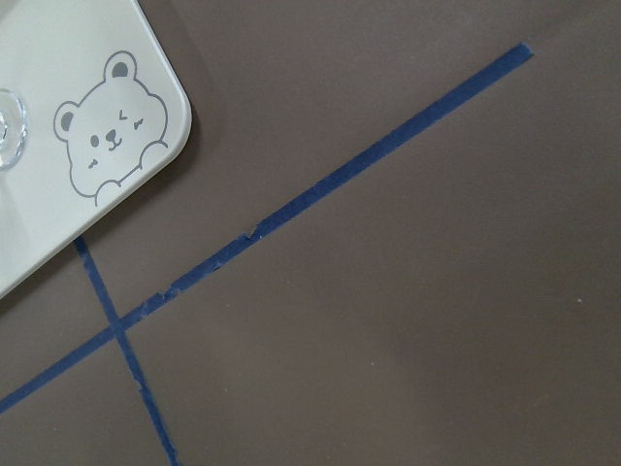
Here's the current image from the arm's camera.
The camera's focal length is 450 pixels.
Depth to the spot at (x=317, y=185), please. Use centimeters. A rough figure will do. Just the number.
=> 28
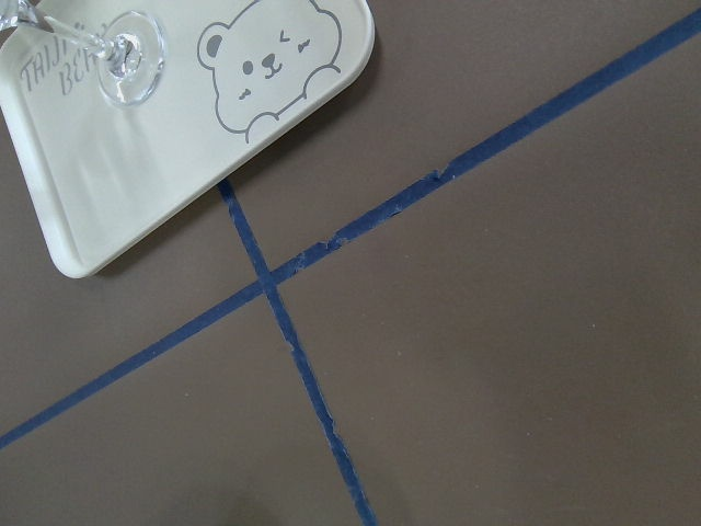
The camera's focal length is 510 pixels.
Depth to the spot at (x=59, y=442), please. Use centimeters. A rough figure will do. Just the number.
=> 42
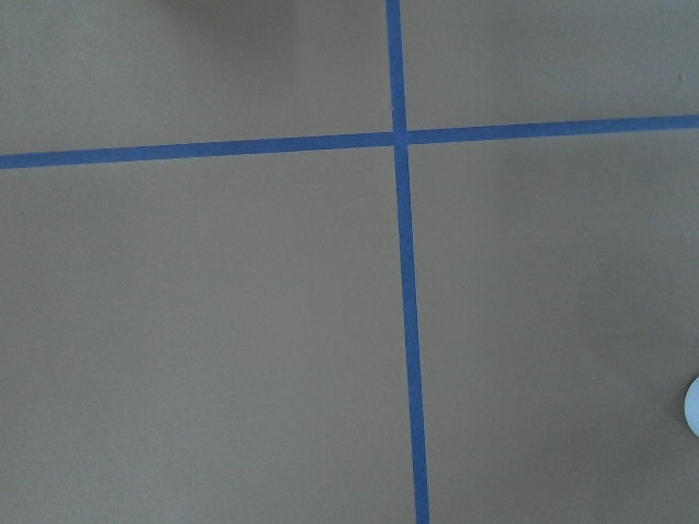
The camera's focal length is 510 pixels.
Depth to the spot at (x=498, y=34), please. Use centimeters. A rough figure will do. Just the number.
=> 36
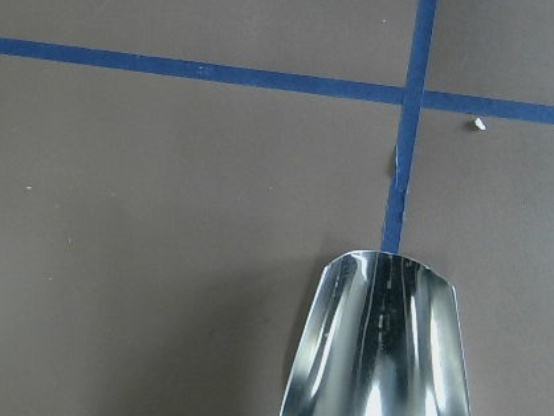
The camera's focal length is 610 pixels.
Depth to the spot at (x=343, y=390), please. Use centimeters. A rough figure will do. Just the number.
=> 33
